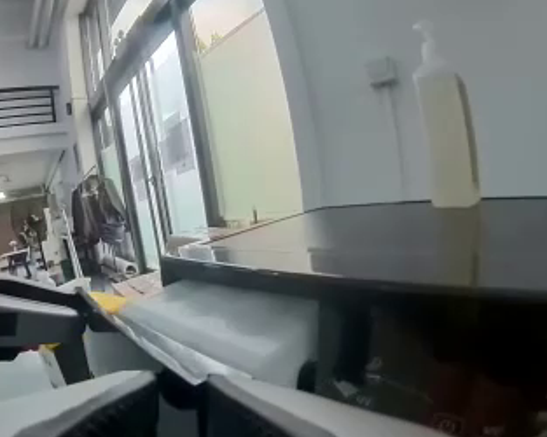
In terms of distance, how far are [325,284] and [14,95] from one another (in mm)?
5759

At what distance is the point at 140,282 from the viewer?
135.8 cm

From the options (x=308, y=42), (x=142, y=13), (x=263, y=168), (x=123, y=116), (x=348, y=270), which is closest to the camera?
(x=348, y=270)

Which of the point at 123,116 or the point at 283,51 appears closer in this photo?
the point at 283,51

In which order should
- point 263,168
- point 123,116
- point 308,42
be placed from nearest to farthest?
point 308,42 < point 263,168 < point 123,116

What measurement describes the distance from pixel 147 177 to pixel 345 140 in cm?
210.0

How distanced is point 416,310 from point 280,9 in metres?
1.22

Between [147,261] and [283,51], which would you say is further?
[147,261]

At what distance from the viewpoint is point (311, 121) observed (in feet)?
3.32

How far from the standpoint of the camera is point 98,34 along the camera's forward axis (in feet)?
9.45

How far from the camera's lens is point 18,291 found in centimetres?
15.2

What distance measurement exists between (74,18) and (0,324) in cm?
545.6

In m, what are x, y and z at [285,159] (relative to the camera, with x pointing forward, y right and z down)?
(1.535, 0.075, -0.330)

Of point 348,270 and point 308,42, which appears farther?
point 308,42

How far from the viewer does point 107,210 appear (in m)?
2.63

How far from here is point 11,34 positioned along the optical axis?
9.294 feet

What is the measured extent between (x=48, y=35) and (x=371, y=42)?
18.816ft

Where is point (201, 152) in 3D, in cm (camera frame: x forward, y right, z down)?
(186.9, -50.2, -48.9)

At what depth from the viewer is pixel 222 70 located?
1692 mm

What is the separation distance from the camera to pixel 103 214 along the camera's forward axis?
8.548 ft

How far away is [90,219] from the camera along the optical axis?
258.1cm

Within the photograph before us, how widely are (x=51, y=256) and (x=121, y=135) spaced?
10.857ft

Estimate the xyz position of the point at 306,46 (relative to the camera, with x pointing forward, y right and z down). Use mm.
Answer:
(969, 159, -653)
